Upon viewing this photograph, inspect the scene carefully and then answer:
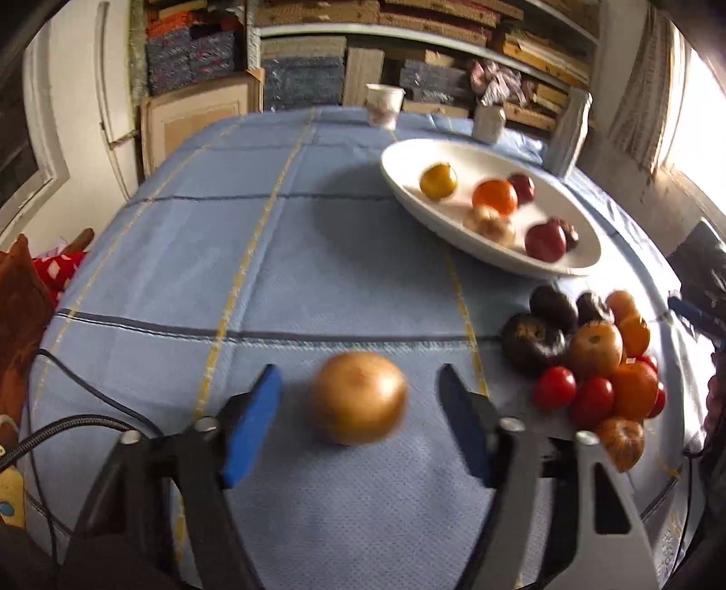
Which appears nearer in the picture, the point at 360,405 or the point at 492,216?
the point at 360,405

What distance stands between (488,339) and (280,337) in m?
0.132

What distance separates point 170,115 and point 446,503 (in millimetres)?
1553

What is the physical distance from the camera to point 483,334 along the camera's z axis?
0.170 metres

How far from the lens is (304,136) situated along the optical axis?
40.0cm

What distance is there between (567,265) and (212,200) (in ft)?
1.194

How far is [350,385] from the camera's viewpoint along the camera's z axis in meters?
0.106

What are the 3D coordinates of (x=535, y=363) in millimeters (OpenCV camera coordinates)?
(107, 39, 141)

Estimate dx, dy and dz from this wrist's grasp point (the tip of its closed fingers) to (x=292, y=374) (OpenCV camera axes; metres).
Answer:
(-0.036, 0.006, 0.014)

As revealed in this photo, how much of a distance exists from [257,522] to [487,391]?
0.461 feet

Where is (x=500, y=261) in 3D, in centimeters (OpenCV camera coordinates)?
(10.0, -2.7, 17.7)

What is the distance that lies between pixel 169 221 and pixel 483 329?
0.293 meters

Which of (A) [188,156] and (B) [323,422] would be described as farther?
(A) [188,156]

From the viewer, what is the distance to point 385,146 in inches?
15.28

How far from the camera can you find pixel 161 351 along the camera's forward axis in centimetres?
14.1

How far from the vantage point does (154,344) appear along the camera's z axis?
0.469 ft

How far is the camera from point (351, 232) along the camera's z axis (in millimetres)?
229

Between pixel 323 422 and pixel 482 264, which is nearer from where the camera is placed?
pixel 323 422

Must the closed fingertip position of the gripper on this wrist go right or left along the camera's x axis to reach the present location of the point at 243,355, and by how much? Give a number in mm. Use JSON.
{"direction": "left", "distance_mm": 66}

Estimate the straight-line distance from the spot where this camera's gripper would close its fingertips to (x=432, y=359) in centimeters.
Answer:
5.1

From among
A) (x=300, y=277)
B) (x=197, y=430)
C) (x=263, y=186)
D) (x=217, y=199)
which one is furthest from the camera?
(x=263, y=186)

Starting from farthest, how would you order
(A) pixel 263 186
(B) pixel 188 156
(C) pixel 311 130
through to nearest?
(C) pixel 311 130
(B) pixel 188 156
(A) pixel 263 186

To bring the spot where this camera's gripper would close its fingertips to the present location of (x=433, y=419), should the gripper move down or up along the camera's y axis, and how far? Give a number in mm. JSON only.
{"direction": "down", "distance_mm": 28}

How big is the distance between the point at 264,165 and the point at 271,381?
0.305 metres

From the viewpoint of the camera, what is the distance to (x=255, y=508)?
0.095 meters

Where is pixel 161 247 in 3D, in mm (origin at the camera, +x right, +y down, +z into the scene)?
(-176, -46, 200)

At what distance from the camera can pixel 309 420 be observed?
129 millimetres
